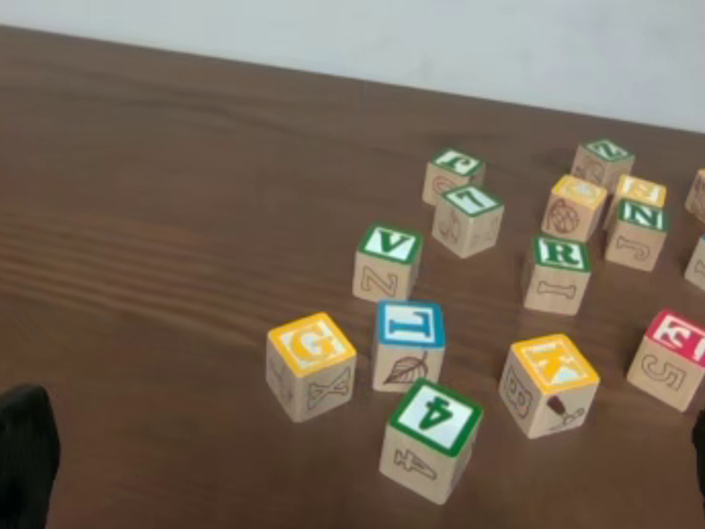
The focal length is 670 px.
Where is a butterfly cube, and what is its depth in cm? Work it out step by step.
Pixel: (410, 320)
Endpoints: (374, 346), (443, 346)
Size in pixels = 443 − 374 = 69 px
True size ≈ 3.1 cm
Depth = focal length × true size / size in pixels = 670 × 3.1 / 69 = 30.1 cm
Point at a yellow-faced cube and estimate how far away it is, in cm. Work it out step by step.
Pixel: (552, 380)
Endpoints: (500, 396), (596, 374)
Size in pixels = √((596 − 500)² + (396 − 374)²) = 98 px
True size ≈ 4.4 cm
Depth = focal length × true size / size in pixels = 670 × 4.4 / 98 = 30.1 cm
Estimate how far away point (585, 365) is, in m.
0.29
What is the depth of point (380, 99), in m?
0.59
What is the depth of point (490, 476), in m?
0.28
